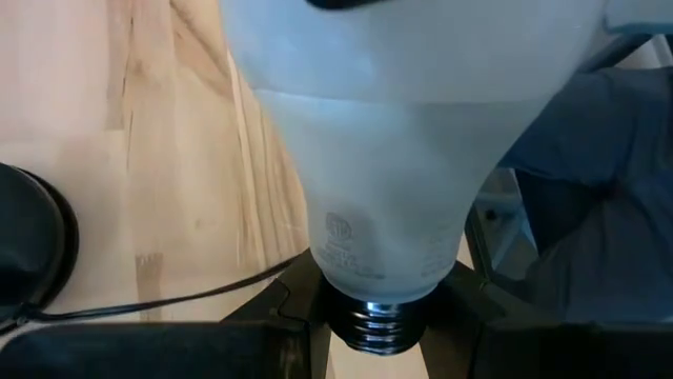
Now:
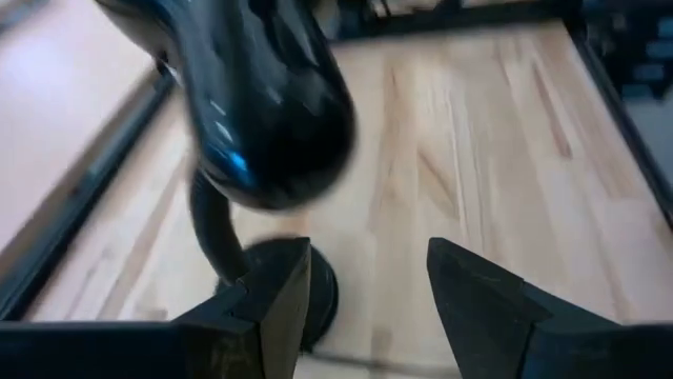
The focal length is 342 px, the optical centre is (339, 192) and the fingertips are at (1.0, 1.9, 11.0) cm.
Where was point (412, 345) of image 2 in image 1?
[190, 265]
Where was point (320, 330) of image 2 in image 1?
[51, 283]
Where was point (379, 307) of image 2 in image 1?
[139, 230]
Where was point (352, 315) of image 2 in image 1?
[102, 253]
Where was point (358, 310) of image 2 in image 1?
[109, 244]
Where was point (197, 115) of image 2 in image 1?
out of view
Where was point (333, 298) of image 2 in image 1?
[68, 236]
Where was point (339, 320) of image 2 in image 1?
[82, 264]
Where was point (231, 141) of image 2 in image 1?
out of view
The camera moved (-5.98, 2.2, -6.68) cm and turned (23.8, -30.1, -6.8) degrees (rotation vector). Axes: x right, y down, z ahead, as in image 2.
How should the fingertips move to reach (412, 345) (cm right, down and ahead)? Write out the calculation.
In image 1: (190, 265)
Lens distortion: small
With the camera's turn undone = (190, 265) rotated by (-23.8, 30.1, 6.8) degrees = (354, 415)
Parallax in y = 415 − 345 = 70 px
Pixels from centre = 415 − 192 = 223 px
Depth = (focal length × move down − pixels from centre × move ahead) / parallax = (342 × 2.2 − 223 × (-6.68)) / 70 = (752.4 − (-1489.64)) / 70 = 2242.04 / 70 = 32.0 cm
Right of the camera ≈ 6.9 cm
Down from the camera ≈ 14.5 cm
Offset = (right, down, depth) − fingertips = (6.9, 14.5, 32.0) − (1.0, 1.9, 11.0) = (5.9, 12.6, 21.0) cm
Between the fingers? no
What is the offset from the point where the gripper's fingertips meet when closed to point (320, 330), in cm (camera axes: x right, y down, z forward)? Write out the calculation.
In image 1: (51, 283)
Lens distortion: small
With the camera's turn undone = (51, 283) rotated by (-23.8, 30.1, 6.8) degrees = (241, 391)
Parallax in x = 241 − 320 = -79 px
Pixels from centre = 241 − 339 = -98 px
Depth = (focal length × move right − pixels from centre × move ahead) / parallax = (342 × (-5.98) − (-98) × (-6.68)) / (-79) = (-2045.16 − 654.64) / (-79) = -2699.8 / (-79) = 34.2 cm
Right of the camera = (x − centre x) × depth / focal length = (320 − 339) × 34.2 / 342 = -1.9 cm
Down from the camera = (y − centre y) × depth / focal length = (330 − 192) × 34.2 / 342 = 13.8 cm
Offset = (right, down, depth) − fingertips = (-1.9, 13.8, 34.2) − (1.0, 1.9, 11.0) = (-2.9, 11.9, 23.2) cm
Between the fingers? no
